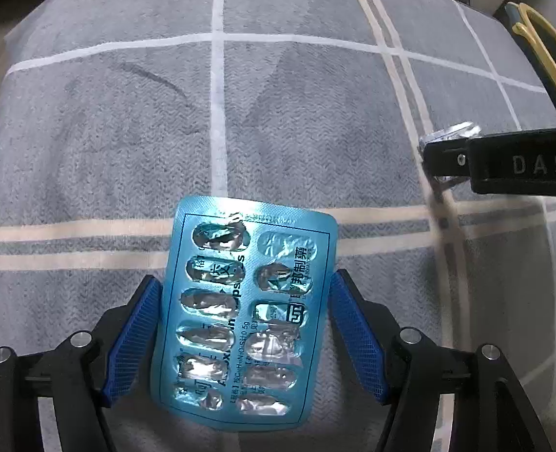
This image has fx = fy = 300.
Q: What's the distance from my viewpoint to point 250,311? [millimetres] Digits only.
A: 110
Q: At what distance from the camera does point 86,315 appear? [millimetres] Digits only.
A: 108
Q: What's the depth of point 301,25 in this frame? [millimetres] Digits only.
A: 167
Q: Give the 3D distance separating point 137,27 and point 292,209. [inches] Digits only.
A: 6.1
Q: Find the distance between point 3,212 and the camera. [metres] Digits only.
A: 0.108
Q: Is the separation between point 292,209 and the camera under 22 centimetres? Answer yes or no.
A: Yes
